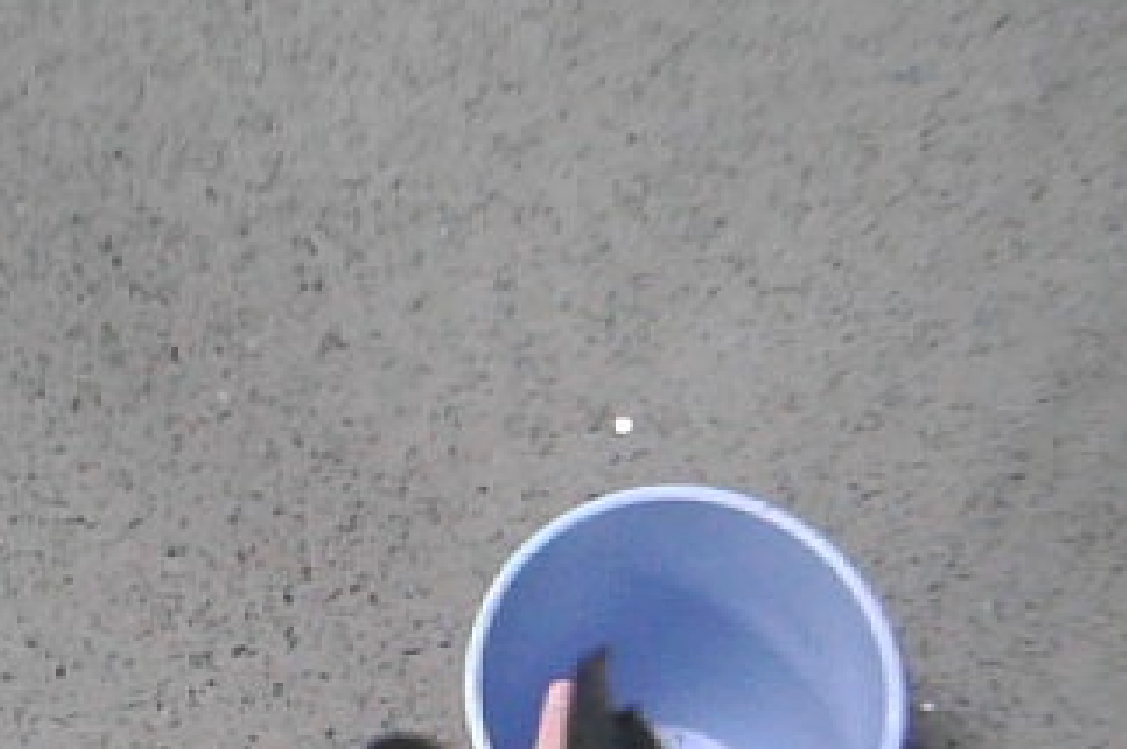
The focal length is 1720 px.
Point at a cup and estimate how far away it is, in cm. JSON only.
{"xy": [754, 649], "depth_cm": 36.8}
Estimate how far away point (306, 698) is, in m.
0.424
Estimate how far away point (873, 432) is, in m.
0.451
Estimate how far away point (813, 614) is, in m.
0.337
